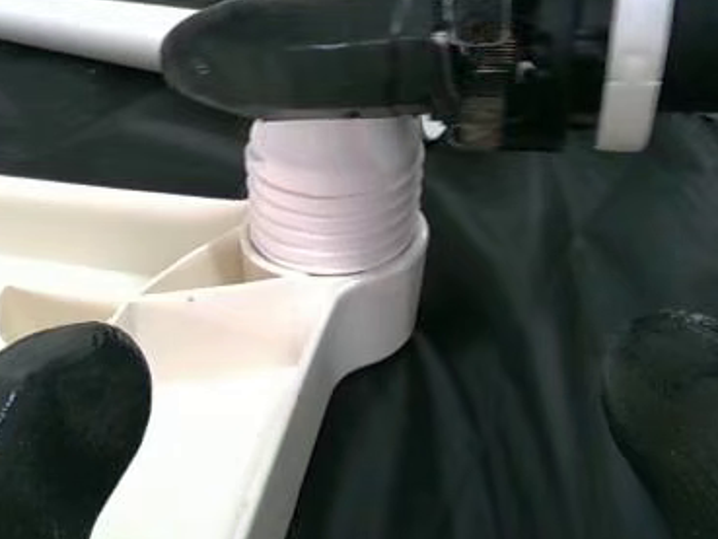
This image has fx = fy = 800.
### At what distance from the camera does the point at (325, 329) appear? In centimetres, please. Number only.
20.6

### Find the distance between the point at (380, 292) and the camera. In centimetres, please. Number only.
22.3

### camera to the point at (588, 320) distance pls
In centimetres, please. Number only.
24.9

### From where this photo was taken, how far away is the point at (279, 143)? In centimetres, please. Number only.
20.8

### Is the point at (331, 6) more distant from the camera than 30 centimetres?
No.

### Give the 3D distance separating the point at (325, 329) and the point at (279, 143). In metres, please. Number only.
0.050

